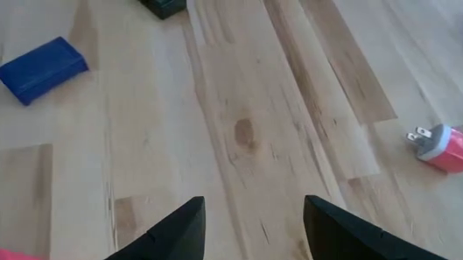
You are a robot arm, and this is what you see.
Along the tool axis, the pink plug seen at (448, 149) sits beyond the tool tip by 12.2 cm.
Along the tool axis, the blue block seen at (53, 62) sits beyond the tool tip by 15.7 cm.
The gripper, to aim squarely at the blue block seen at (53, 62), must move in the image up.
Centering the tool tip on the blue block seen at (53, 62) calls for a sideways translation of 16.5 cm left.
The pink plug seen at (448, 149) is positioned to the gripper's right.
